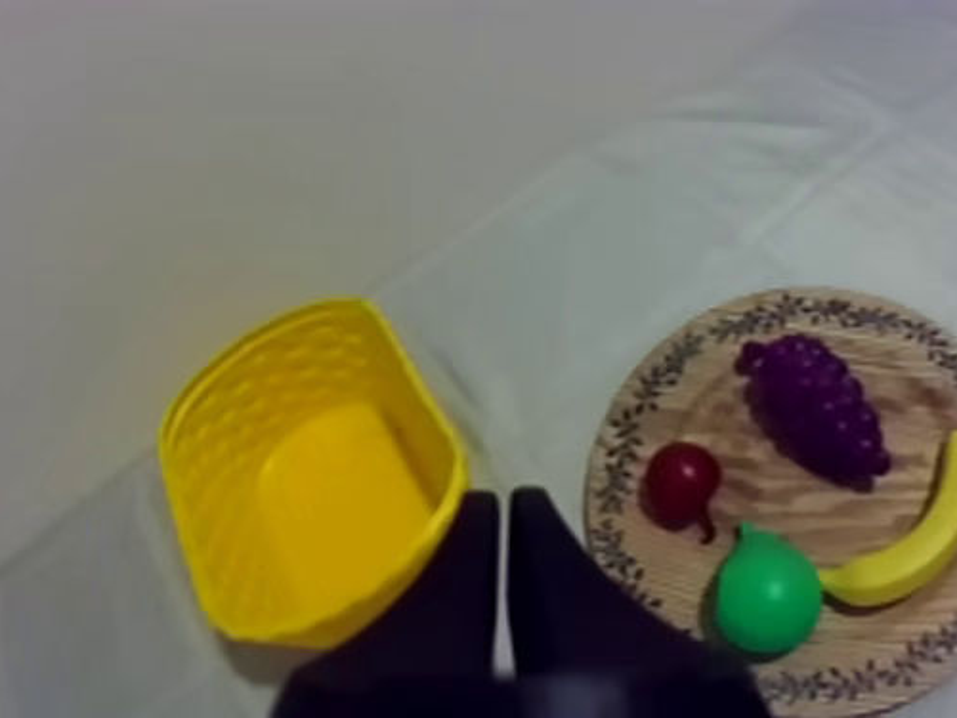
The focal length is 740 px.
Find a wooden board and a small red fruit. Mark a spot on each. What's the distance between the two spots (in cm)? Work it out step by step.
Wooden board: pixel (940, 373), depth ≈ 47.3 cm
Small red fruit: pixel (680, 482), depth ≈ 45.6 cm
Gap in the image plane ≈ 22.4 cm
Depth gap = 47.3 - 45.6 = 1.7 cm
Distance = √(gap in the image plane² + depth gap²) = √(22.4² + 1.7²) = 22.5 cm
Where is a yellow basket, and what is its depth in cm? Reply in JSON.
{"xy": [205, 478], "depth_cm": 52.6}
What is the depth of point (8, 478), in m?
0.58
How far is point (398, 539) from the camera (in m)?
0.53
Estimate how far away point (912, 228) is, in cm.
56.3
